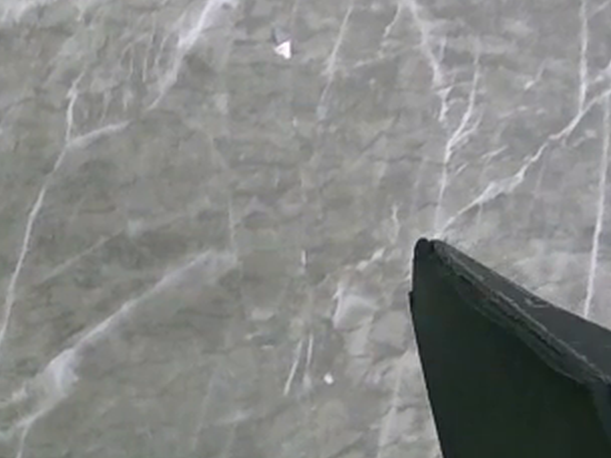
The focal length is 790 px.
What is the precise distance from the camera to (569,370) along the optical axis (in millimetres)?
90

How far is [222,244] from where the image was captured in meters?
0.351

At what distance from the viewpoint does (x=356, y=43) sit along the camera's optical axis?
409mm

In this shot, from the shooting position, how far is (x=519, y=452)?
0.103 meters

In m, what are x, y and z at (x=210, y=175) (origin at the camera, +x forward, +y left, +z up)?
(0.355, 0.044, 0.024)

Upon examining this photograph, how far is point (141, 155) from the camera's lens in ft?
1.118

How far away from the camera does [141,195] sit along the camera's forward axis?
0.337 metres

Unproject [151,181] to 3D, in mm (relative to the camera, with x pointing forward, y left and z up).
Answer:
(341, 68, 21)

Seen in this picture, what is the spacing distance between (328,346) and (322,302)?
0.020 meters

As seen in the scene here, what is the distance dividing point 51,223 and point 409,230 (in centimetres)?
17.7

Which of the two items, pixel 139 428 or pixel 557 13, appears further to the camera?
pixel 557 13

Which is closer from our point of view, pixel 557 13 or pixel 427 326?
pixel 427 326

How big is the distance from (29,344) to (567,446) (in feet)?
0.837

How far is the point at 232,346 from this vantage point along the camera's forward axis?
0.345 metres

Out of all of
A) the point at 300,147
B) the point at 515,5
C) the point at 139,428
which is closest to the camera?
the point at 139,428

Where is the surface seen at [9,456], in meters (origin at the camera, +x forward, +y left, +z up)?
(0.293, 0.112, -0.086)

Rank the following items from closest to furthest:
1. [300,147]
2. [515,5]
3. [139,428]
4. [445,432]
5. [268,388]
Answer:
[445,432], [139,428], [268,388], [300,147], [515,5]

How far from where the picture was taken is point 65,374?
12.15 inches

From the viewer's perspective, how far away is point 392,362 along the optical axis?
38.3 cm

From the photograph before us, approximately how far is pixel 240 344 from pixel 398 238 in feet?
0.332

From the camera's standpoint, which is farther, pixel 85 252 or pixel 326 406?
pixel 326 406

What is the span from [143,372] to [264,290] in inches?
2.61

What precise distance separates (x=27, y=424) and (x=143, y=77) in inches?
6.13
